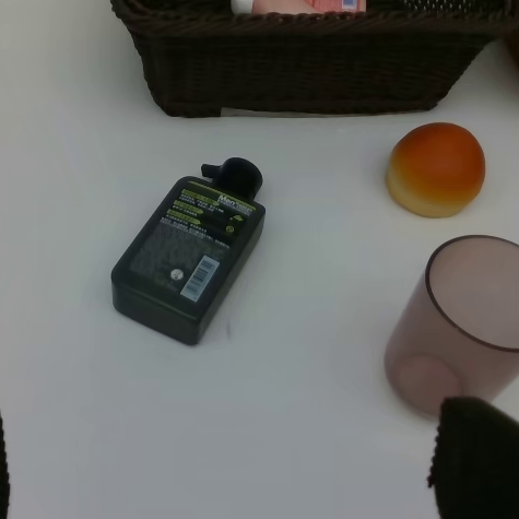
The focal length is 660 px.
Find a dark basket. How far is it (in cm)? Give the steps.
Pixel: (305, 71)
Opposite edges: (140, 56), (475, 56)
Apparent size = 475 - 140 = 335 px
Actual size: about 24.6 cm
Distance from the camera = focal length * actual size / apparent size = 660 * 24.6 / 335 = 48.5 cm
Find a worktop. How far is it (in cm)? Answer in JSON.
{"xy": [11, 158], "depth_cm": 49.2}
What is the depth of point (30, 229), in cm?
45.5
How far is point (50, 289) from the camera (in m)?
0.429
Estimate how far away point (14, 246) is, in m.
0.447
